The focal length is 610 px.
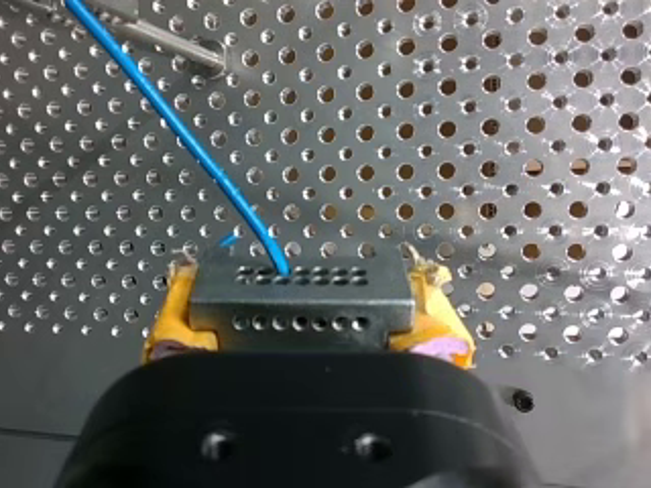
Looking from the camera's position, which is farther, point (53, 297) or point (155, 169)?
point (53, 297)

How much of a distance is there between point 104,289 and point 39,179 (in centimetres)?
7.5

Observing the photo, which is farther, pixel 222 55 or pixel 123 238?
pixel 123 238

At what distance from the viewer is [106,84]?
33.7cm

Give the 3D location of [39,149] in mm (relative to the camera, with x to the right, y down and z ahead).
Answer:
(-167, -55, 352)

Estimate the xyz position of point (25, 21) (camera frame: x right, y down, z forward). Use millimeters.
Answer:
(-171, -127, 343)

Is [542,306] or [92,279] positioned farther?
[92,279]

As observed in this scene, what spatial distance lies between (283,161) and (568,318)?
0.532 feet

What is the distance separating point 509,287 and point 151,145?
20.7 cm

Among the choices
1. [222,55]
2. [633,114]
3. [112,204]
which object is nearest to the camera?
[633,114]

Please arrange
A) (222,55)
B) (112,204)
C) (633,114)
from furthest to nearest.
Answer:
(112,204) → (222,55) → (633,114)

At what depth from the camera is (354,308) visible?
0.118 metres

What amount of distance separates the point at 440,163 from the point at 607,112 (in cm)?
7.7

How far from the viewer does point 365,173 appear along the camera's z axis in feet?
1.046

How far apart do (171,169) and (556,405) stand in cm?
23.6

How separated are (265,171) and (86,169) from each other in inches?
4.27

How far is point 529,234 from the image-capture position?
0.301 m

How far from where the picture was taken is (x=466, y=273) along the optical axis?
12.29 inches

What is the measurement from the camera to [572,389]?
30.6 cm

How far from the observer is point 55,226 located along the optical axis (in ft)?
1.171

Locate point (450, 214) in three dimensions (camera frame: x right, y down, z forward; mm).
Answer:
(63, -15, 311)

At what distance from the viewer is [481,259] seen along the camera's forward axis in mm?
307

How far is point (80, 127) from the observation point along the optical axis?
34.4 cm
